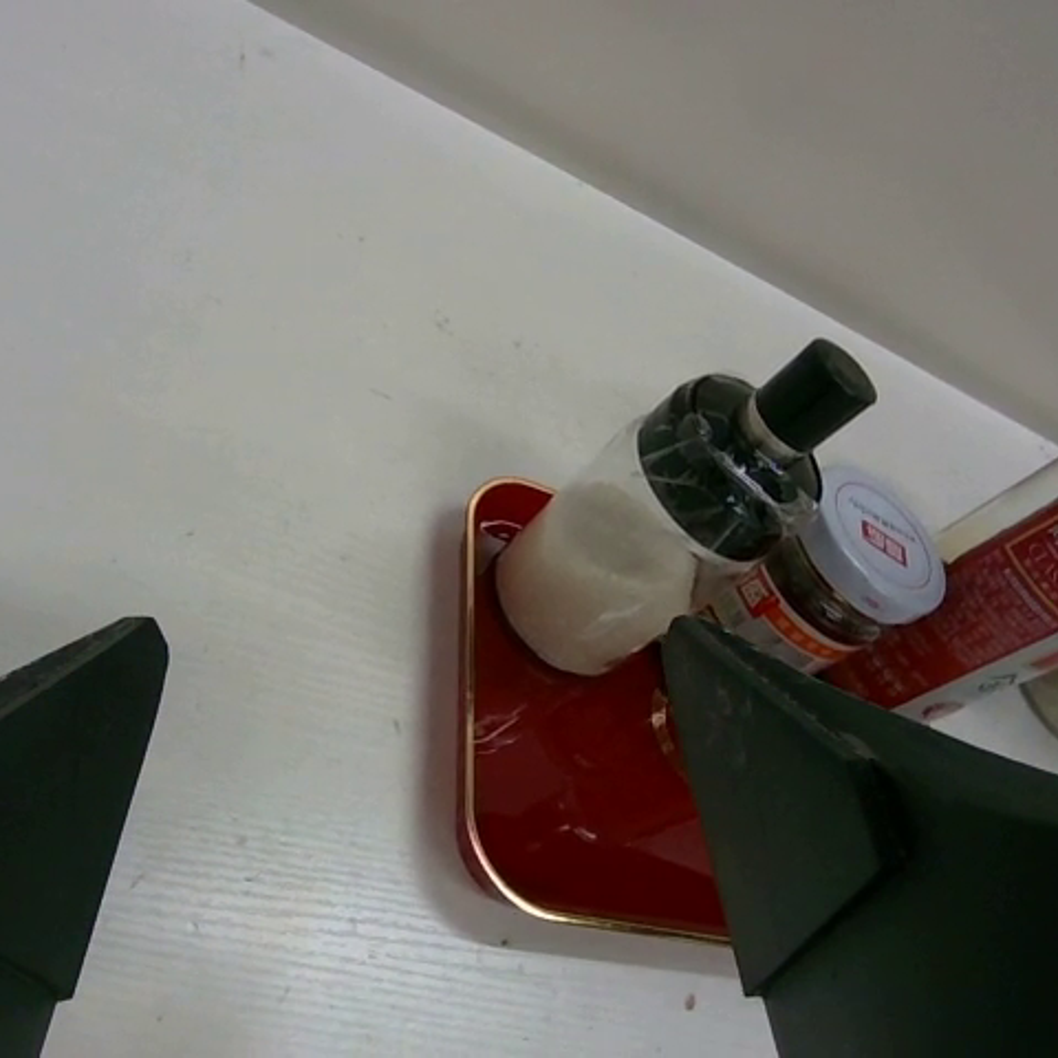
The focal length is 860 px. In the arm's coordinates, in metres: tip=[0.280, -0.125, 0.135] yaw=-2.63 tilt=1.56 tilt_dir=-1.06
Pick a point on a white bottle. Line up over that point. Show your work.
White bottle: at (620, 563)
Spot straight below the gripper: (204, 850)
Error right in the picture ≈ 0.102 m
Error up in the picture ≈ 0.090 m
Picture right, in the arm's axes = (cos(yaw), sin(yaw)) = (cos(-2.63), sin(-2.63)) = (-0.872, -0.490)
Picture up, in the arm's axes = (-sin(yaw), cos(yaw)) = (0.490, -0.872)
Move = error right × picture right + error up × picture up = 0.102 × (-0.872, -0.490) + 0.090 × (0.490, -0.872) = (-0.045, -0.128) m
New position = tip + move = (0.280, -0.125) + (-0.045, -0.128) = (0.235, -0.253) m
Distance to move = √((-0.045)² + (-0.128)²) = 0.136 m
Lined up before the move (within 0.02 m)? 0.136 ≥ 0.02, so no
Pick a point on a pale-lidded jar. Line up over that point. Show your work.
Pale-lidded jar: at (862, 563)
Spot straight below the gripper: (204, 850)
Error right in the picture ≈ 0.176 m
Error up in the picture ≈ 0.094 m
Picture right, in the arm's axes = (cos(yaw), sin(yaw)) = (cos(-2.63), sin(-2.63)) = (-0.872, -0.490)
Picture up, in the arm's axes = (-sin(yaw), cos(yaw)) = (0.490, -0.872)
Move = error right × picture right + error up × picture up = 0.176 × (-0.872, -0.490) + 0.094 × (0.490, -0.872) = (-0.107, -0.168) m
New position = tip + move = (0.280, -0.125) + (-0.107, -0.168) = (0.173, -0.293) m
Distance to move = √((-0.107)² + (-0.168)²) = 0.199 m
Lined up before the move (within 0.02 m)? 0.199 ≥ 0.02, so no
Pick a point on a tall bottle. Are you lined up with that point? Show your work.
Tall bottle: at (1050, 591)
Spot straight below the gripper: (204, 850)
Error right in the picture ≈ 0.240 m
Error up in the picture ≈ 0.089 m
Picture right, in the arm's axes = (cos(yaw), sin(yaw)) = (cos(-2.63), sin(-2.63)) = (-0.872, -0.490)
Picture up, in the arm's axes = (-sin(yaw), cos(yaw)) = (0.490, -0.872)
Move = error right × picture right + error up × picture up = 0.240 × (-0.872, -0.490) + 0.089 × (0.490, -0.872) = (-0.166, -0.195) m
New position = tip + move = (0.280, -0.125) + (-0.166, -0.195) = (0.114, -0.320) m
Distance to move = √((-0.166)² + (-0.195)²) = 0.256 m
Lined up (within 0.02 m)? 0.256 ≥ 0.02, so no
